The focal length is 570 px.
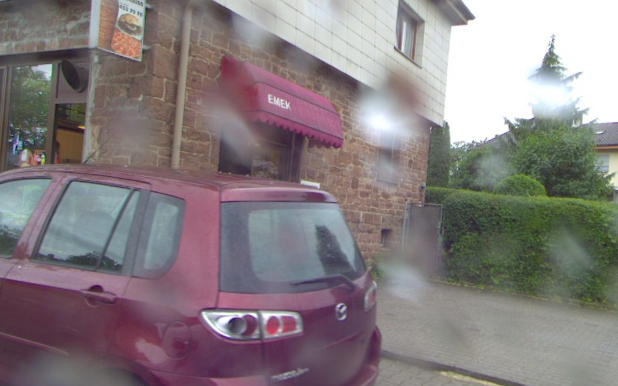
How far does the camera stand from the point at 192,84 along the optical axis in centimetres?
790

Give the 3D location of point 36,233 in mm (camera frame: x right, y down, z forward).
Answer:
(-1449, 214, 3184)

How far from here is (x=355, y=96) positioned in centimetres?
1163

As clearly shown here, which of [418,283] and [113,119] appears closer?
[113,119]

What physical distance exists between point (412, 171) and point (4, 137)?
8845 millimetres

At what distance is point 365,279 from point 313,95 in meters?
6.65

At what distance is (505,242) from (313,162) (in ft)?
15.7

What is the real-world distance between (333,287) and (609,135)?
45.3 meters

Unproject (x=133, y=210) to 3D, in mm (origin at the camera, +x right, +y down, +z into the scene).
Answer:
(-888, 89, 2998)

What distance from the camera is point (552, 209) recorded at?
11749mm

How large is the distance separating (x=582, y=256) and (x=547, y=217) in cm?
107

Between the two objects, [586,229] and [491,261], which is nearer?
[586,229]

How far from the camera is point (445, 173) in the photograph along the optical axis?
38692 mm

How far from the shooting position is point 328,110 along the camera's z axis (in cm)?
962

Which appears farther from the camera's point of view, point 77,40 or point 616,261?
point 616,261

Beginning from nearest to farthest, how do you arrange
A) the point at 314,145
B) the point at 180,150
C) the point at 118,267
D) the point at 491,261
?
the point at 118,267 → the point at 180,150 → the point at 314,145 → the point at 491,261

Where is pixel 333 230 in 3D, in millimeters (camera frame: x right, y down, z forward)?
(155, 221, 3420)

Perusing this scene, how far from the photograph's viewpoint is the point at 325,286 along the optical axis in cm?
289

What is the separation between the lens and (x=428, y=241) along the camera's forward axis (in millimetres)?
13264

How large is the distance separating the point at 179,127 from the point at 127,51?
3.45ft

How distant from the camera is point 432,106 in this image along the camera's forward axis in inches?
567

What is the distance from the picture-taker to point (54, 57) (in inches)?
343

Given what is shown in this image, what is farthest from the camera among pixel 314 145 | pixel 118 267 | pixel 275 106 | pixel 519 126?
pixel 519 126
